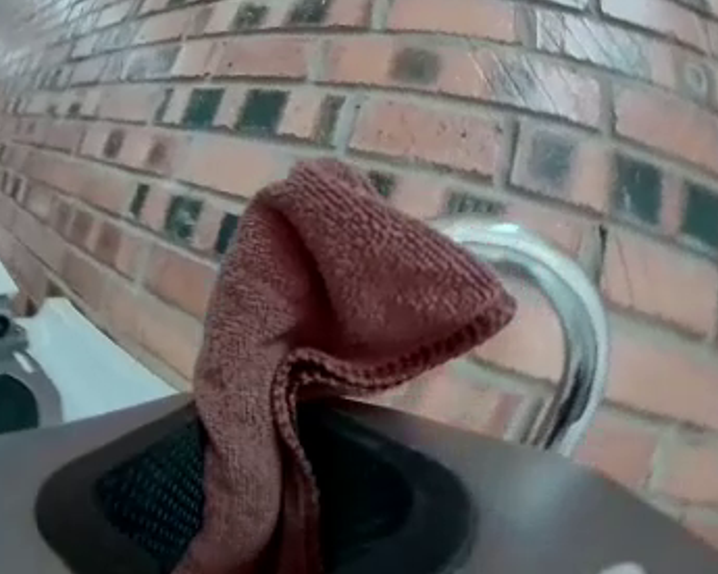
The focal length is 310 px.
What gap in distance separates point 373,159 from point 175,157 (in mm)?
212

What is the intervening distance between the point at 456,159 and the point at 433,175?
0.021 metres

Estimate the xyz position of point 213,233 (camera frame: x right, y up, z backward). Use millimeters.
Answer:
(-134, 48, -267)

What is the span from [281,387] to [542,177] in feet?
0.748

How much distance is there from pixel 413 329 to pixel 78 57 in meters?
0.702

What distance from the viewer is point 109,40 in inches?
12.02

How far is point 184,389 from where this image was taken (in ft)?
0.907

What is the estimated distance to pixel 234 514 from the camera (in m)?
0.081

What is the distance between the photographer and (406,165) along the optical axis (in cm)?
23.4

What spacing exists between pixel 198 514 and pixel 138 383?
0.864 feet

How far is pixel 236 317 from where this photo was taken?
8.3 cm

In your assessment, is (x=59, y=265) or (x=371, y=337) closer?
(x=371, y=337)

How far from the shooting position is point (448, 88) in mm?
225

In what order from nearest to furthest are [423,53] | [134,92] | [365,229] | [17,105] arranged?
[365,229] → [423,53] → [134,92] → [17,105]

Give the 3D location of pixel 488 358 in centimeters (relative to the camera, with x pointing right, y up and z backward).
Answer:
(9.2, -5.1, -22.8)

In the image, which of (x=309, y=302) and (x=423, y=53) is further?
(x=423, y=53)

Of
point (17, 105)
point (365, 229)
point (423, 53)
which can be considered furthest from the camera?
point (17, 105)

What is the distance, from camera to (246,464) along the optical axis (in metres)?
0.082

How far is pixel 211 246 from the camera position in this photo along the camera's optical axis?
0.877 feet

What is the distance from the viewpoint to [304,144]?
0.814ft

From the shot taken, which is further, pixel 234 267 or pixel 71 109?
pixel 71 109

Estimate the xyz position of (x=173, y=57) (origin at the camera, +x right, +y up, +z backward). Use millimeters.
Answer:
(-215, 285, -277)

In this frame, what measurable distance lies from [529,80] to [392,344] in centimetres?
24.8
